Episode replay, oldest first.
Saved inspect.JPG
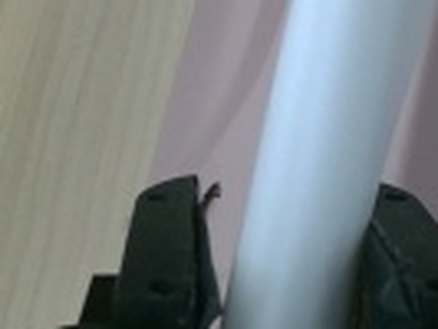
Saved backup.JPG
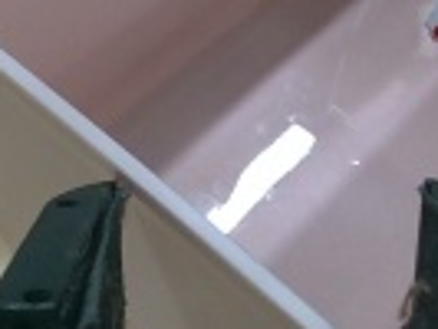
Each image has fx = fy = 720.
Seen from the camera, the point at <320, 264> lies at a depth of 230 mm.
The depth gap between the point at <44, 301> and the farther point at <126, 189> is 23 mm.
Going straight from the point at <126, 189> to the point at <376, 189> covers 169 mm.
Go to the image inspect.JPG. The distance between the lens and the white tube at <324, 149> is 91 mm.
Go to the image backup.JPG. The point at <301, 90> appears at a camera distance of 267 mm.
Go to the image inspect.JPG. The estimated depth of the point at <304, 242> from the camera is 92 mm.
